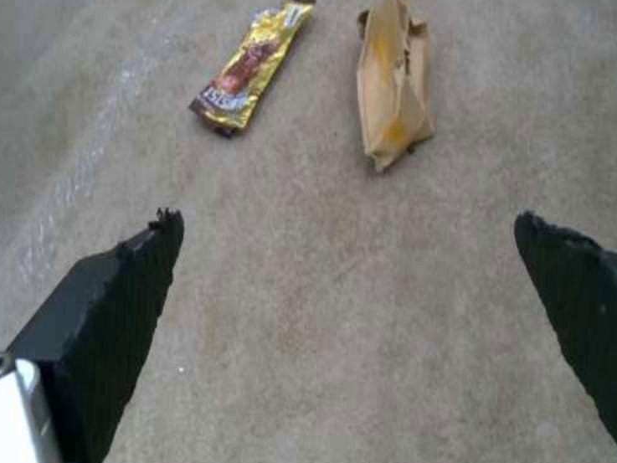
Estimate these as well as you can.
### Tell me the distance from the viewpoint to the spot at pixel [11, 91].
562 mm.

### Say whether the spot at pixel [1, 197] sits closer to the lens than the spot at pixel [494, 444] does. Reply YES or NO.
NO.

### Work out how far the spot at pixel [66, 151] is from the camera's viewpoint.
499 mm.

### What's the distance to the spot at pixel [88, 151] from the camera position?
496 mm.

### What's the camera's distance to the spot at pixel [45, 165]?
491 mm.

### Distance from the spot at pixel [45, 165] to the spot at pixel [66, 151]?
26 mm.

### What's the distance from my viewpoint to the spot at pixel [157, 160]?
480 mm.

